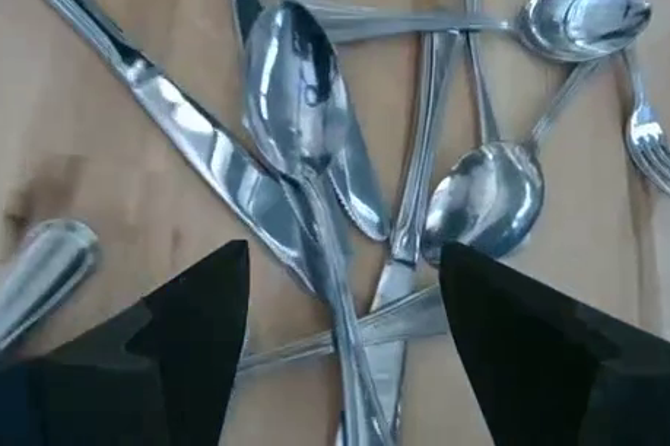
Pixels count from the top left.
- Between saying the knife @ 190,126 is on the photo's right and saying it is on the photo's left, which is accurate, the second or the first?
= the second
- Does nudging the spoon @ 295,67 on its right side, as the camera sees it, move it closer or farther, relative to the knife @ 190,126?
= closer
